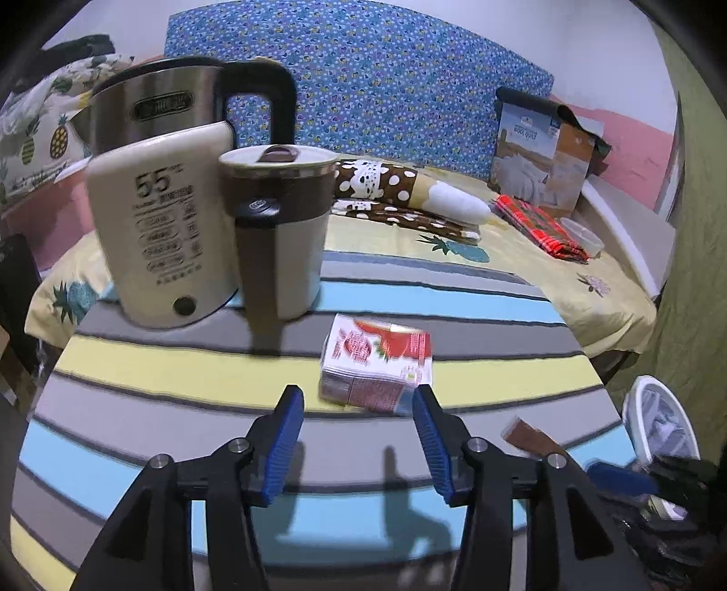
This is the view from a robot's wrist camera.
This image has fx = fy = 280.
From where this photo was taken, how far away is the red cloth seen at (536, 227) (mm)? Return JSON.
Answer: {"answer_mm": 732}
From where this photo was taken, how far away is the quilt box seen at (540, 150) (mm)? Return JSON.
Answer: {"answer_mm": 826}
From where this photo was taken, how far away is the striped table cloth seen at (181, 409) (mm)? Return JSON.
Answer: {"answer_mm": 155}
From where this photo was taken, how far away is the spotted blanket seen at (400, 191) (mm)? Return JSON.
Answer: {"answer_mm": 557}
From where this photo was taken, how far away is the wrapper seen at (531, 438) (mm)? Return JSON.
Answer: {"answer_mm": 177}
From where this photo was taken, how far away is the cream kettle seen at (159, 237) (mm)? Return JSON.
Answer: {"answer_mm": 129}
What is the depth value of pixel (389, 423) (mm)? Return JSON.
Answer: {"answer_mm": 178}
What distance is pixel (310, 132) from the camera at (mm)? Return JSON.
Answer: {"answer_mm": 984}
